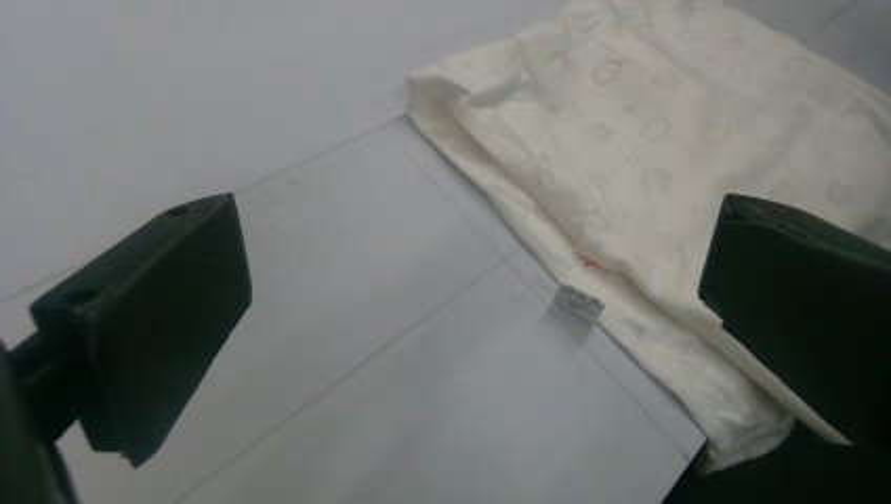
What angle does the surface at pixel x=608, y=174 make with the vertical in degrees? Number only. 88
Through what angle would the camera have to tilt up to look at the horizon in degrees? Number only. 58
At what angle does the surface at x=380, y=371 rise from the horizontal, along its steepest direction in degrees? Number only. 0
